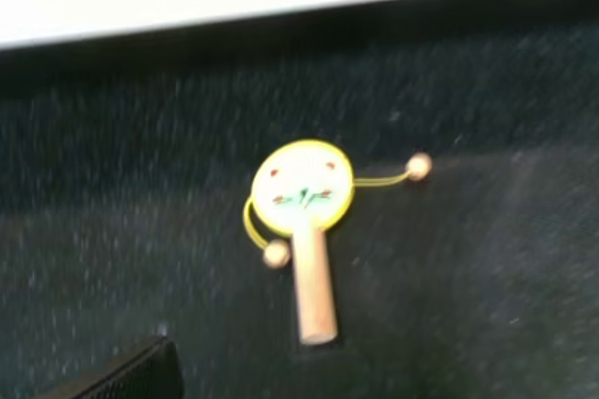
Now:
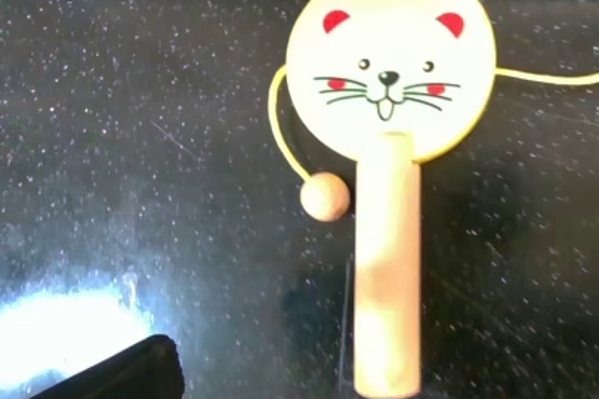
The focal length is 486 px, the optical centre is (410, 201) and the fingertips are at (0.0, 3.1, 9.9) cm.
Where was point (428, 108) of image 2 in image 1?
[323, 202]
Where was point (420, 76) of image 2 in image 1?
[318, 189]
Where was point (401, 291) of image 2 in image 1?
[320, 283]
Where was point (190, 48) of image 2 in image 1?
[198, 202]
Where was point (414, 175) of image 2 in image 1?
[321, 235]
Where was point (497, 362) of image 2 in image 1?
[380, 324]
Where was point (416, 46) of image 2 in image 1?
[314, 176]
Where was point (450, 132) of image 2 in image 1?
[335, 211]
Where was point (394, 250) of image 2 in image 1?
[314, 265]
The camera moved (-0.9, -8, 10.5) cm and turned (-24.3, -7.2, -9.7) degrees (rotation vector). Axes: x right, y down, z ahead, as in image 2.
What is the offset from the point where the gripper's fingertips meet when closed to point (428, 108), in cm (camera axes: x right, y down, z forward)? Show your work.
Same point in image 1: (323, 202)
Lens distortion: small
Corrected for the turn = (323, 202) rotated by (24.3, 7.2, 9.7) degrees = (400, -26)
Shift in y = -26 − 108 = -134 px
Pixels from centre = -26 − 201 = -227 px
Depth = (focal length × move down − pixels from centre × move ahead) / shift = (486 × (-8) − (-227) × 10.5) / (-134) = (-3888 − (-2383.5)) / (-134) = -1504.5 / (-134) = 11.2 cm
Right of the camera = (x − centre x) × depth / focal length = (428 − 410) × 11.2 / 486 = 0.4 cm
Down from the camera = (y − centre y) × depth / focal length = (108 − 201) × 11.2 / 486 = -2.1 cm
Offset = (right, down, depth) − fingertips = (0.4, -2.1, 11.2) − (0.0, 3.1, 9.9) = (0.4, -5.2, 1.3) cm
Between the fingers? no
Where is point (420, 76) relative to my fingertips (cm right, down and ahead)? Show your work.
Same point in image 1: (318, 189)
Lens distortion: small
Corrected for the turn = (318, 189) rotated by (24.3, 7.2, 9.7) degrees = (396, -43)
Shift in y = -43 − 76 = -119 px
Pixels from centre = -43 − 201 = -244 px
Depth = (focal length × move down − pixels from centre × move ahead) / shift = (486 × (-8) − (-244) × 10.5) / (-119) = (-3888 − (-2562)) / (-119) = -1326 / (-119) = 11.1 cm
Right of the camera = (x − centre x) × depth / focal length = (420 − 410) × 11.1 / 486 = 0.2 cm
Down from the camera = (y − centre y) × depth / focal length = (76 − 201) × 11.1 / 486 = -2.9 cm
Offset = (right, down, depth) − fingertips = (0.2, -2.9, 11.1) − (0.0, 3.1, 9.9) = (0.2, -6.0, 1.2) cm
Between the fingers? no
